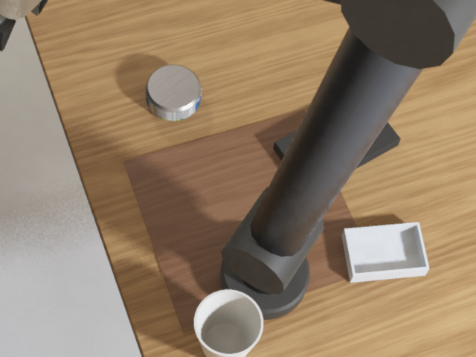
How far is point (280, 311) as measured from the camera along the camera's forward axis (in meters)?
1.382

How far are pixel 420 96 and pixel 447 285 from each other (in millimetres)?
318

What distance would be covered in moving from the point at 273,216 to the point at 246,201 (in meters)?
0.321

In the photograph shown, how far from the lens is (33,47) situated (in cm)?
253.1

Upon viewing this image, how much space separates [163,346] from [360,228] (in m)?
0.327

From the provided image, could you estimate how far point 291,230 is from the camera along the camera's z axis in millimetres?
1175

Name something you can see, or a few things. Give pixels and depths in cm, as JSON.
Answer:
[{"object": "can", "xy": [173, 92], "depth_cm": 152.6}]

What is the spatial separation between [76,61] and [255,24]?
294 mm

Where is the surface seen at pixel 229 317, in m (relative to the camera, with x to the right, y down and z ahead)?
(-0.012, 0.191, 1.387)

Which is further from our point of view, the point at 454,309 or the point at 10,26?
the point at 454,309

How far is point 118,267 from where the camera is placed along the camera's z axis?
1431 mm

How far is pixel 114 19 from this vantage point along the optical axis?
1.621 metres

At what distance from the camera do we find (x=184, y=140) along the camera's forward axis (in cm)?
153.0

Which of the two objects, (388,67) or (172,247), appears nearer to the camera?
(388,67)

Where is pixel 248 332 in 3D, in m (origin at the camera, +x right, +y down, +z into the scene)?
(0.014, 0.210, 1.377)

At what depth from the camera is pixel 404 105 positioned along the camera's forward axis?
1584 millimetres

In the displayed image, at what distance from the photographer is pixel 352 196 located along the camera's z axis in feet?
4.941
